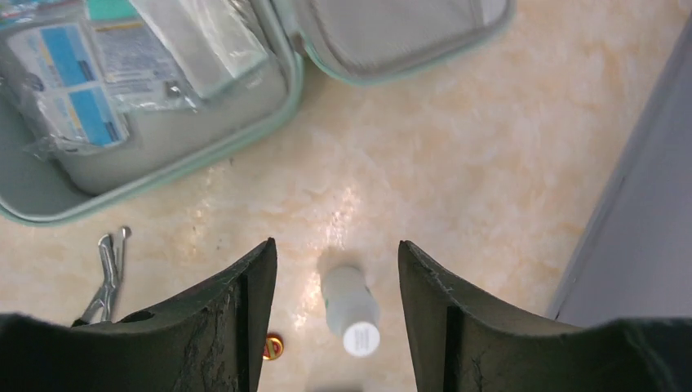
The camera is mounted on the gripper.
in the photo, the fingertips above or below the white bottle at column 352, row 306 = above
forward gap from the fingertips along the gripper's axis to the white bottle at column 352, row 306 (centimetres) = 3.4
